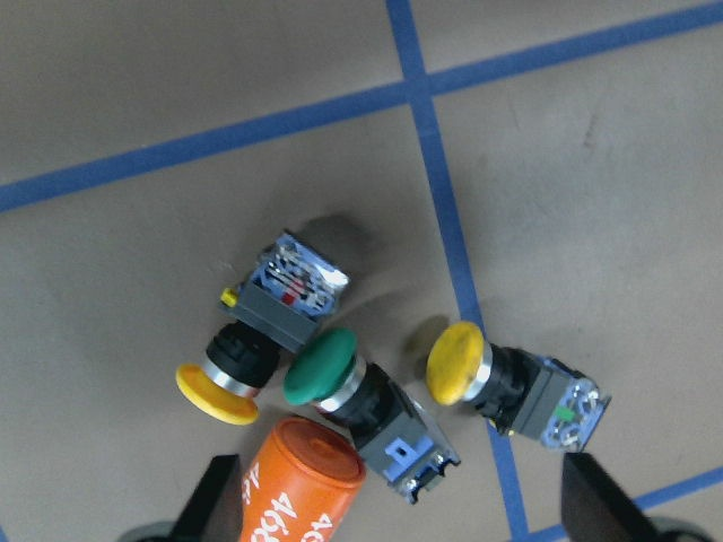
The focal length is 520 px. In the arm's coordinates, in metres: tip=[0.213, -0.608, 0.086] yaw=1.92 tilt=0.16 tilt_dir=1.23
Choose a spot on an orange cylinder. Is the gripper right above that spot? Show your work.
Orange cylinder: pixel (305, 477)
Where the gripper would land: (377, 385)
Offset right in the image: about -0.031 m
Offset up in the image: about -0.032 m
Image right, in the arm's axes = (cos(yaw), sin(yaw)) = (cos(1.92), sin(1.92)) = (-0.342, 0.940)
Image up, in the arm's axes = (-sin(yaw), cos(yaw)) = (-0.940, -0.342)
Move = offset right * image right + offset up * image up = -0.031 * (-0.342, 0.940) + (-0.032) * (-0.940, -0.342) = (0.041, -0.018) m
Target = tip + move = (0.213, -0.608) + (0.041, -0.018) = (0.254, -0.626) m
Distance to move = sqrt(0.041^2 + (-0.018)^2) = 0.045 m
Lined up (within 0.02 m)? 0.045 >= 0.02, so no
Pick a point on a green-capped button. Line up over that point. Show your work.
Green-capped button: pixel (322, 366)
Where the gripper would land: (377, 385)
Offset right in the image: about -0.022 m
Offset up in the image: about 0.011 m
Image right, in the arm's axes = (cos(yaw), sin(yaw)) = (cos(1.92), sin(1.92)) = (-0.342, 0.940)
Image up, in the arm's axes = (-sin(yaw), cos(yaw)) = (-0.940, -0.342)
Move = offset right * image right + offset up * image up = -0.022 * (-0.342, 0.940) + 0.011 * (-0.940, -0.342) = (-0.003, -0.024) m
Target = tip + move = (0.213, -0.608) + (-0.003, -0.024) = (0.210, -0.632) m
Distance to move = sqrt((-0.003)^2 + (-0.024)^2) = 0.024 m
Lined up before the move (within 0.02 m)? 0.024 >= 0.02, so no
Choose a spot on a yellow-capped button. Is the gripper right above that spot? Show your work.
Yellow-capped button: pixel (458, 350)
Where the gripper would land: (377, 385)
Offset right in the image: about 0.036 m
Offset up in the image: about 0.010 m
Image right, in the arm's axes = (cos(yaw), sin(yaw)) = (cos(1.92), sin(1.92)) = (-0.342, 0.940)
Image up, in the arm's axes = (-sin(yaw), cos(yaw)) = (-0.940, -0.342)
Move = offset right * image right + offset up * image up = 0.036 * (-0.342, 0.940) + 0.010 * (-0.940, -0.342) = (-0.022, 0.030) m
Target = tip + move = (0.213, -0.608) + (-0.022, 0.030) = (0.191, -0.578) m
Distance to move = sqrt((-0.022)^2 + 0.030^2) = 0.037 m
Lined up (within 0.02 m)? 0.037 >= 0.02, so no
